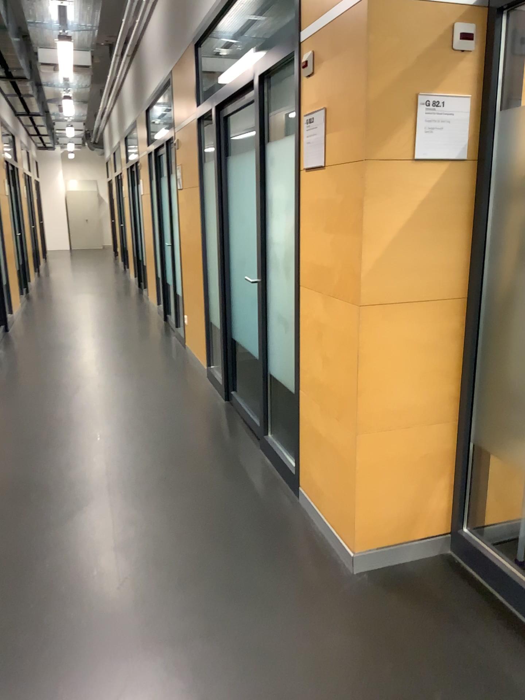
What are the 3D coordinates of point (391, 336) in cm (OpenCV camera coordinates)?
(48, -2, 215)

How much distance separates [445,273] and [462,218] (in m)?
0.20

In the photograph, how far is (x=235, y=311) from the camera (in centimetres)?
401

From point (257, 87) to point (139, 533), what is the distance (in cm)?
234

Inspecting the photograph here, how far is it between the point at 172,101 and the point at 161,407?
261cm

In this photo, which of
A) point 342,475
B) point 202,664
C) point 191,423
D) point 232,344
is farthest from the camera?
point 232,344

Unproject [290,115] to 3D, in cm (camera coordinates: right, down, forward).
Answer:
(14, -112, 286)

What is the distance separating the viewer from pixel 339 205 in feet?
6.76

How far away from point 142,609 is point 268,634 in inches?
18.6

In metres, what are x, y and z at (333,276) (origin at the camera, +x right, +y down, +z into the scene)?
(0.27, -0.25, 2.18)

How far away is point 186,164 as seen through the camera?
4.83 meters

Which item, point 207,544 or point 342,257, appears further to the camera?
point 207,544

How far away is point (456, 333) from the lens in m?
2.22

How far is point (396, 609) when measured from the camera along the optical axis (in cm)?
211

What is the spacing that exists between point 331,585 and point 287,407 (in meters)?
1.02

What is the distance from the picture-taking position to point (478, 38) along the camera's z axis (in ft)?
6.44

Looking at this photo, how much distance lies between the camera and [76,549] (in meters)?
2.49

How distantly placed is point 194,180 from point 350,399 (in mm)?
3080

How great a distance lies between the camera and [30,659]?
189cm

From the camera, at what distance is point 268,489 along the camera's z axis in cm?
300

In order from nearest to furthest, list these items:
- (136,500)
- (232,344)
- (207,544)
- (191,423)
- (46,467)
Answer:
(207,544) → (136,500) → (46,467) → (191,423) → (232,344)

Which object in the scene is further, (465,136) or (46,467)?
(46,467)

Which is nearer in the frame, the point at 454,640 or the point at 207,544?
the point at 454,640
